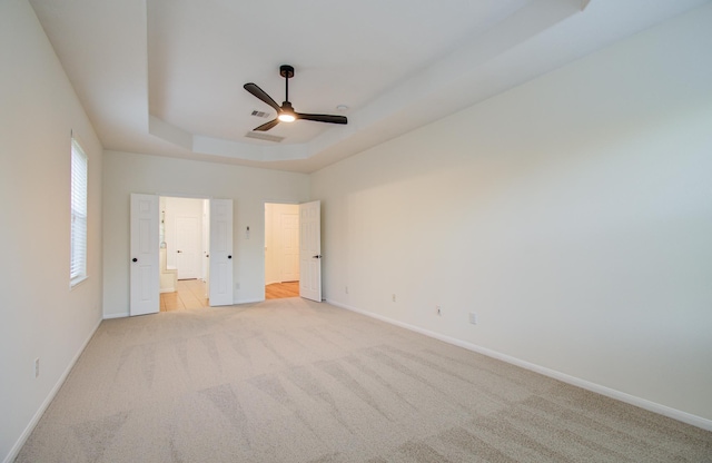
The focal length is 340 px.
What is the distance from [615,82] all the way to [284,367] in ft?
12.7

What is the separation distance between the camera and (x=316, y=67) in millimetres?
3535

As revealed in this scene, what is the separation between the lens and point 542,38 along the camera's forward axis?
2660mm

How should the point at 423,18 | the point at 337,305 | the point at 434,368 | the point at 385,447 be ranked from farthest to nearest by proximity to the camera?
the point at 337,305 → the point at 434,368 → the point at 423,18 → the point at 385,447

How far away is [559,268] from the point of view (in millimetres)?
3113

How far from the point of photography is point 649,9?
2.36 m

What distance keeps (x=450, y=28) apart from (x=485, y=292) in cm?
263

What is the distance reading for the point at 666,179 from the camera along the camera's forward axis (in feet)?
8.18

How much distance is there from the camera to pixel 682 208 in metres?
2.43

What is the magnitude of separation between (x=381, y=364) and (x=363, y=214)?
2.90 m

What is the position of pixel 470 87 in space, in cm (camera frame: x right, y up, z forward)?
(115, 146, 344)

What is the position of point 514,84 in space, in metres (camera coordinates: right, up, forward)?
(1.58, 1.47, 3.38)

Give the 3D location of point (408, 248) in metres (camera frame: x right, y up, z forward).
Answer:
(0.75, -0.24, 4.81)

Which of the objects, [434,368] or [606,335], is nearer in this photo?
[606,335]

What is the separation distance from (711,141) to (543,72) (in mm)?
1399

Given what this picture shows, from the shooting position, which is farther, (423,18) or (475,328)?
(475,328)

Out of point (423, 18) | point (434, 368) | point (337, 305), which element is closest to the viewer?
point (423, 18)

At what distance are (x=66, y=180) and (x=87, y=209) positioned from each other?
4.39ft

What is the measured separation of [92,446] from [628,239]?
13.3 feet

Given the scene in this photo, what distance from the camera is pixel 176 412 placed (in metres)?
2.55

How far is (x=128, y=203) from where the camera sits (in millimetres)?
5754

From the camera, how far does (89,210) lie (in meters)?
4.38

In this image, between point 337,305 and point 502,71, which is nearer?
point 502,71
